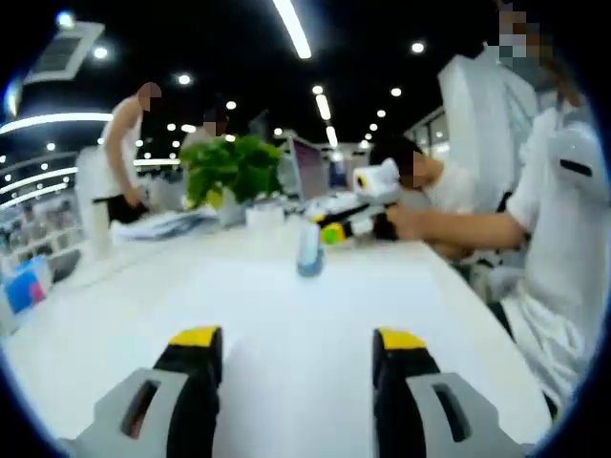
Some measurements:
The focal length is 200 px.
what depth is the blue-grey punch located at (309, 250) at Answer: about 8.7 inches
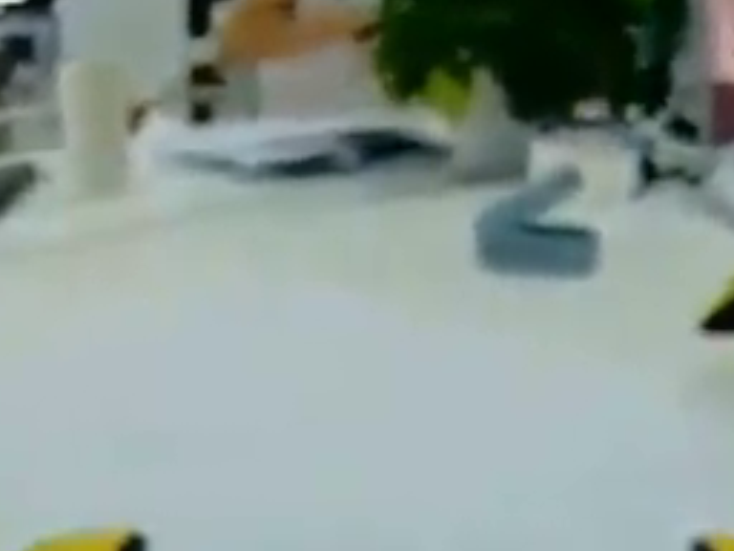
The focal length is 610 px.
what depth is point (640, 30) at Answer: about 21.4 inches
